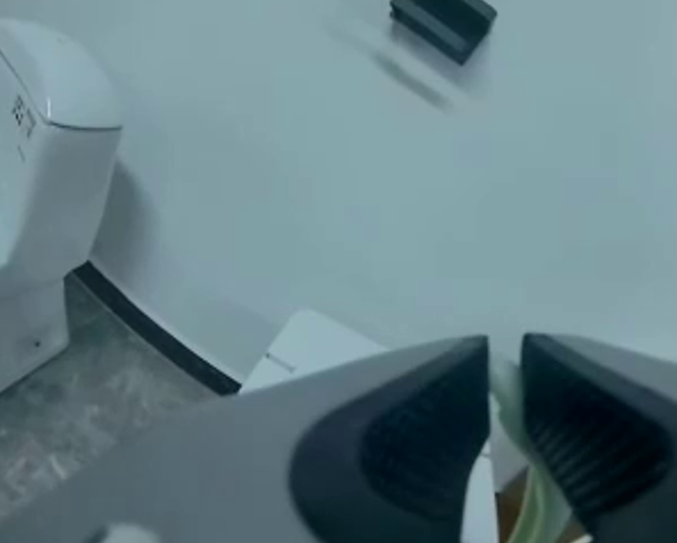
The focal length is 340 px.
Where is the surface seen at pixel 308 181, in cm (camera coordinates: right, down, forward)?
(-6.5, -17.7, 71.9)

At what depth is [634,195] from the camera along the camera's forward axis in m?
0.509

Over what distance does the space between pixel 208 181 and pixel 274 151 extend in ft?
0.586

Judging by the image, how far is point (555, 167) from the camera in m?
0.547

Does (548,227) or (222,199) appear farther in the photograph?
(222,199)

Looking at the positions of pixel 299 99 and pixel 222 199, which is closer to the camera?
pixel 299 99

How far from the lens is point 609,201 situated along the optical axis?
534 mm

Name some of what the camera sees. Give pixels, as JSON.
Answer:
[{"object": "thin green handle", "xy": [541, 516]}]

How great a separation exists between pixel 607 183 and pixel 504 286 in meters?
0.312

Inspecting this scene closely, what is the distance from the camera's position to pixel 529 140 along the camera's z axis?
54.2 cm

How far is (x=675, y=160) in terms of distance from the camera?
0.445m

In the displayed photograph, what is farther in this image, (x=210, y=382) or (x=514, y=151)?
(x=210, y=382)

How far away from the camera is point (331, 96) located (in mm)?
637

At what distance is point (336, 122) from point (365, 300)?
0.379 metres

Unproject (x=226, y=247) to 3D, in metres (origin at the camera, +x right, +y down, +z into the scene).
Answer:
(-0.252, -0.047, 0.843)

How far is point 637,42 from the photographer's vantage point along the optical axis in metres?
0.381

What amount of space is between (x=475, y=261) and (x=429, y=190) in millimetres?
177

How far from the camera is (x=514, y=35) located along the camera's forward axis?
1.549 ft
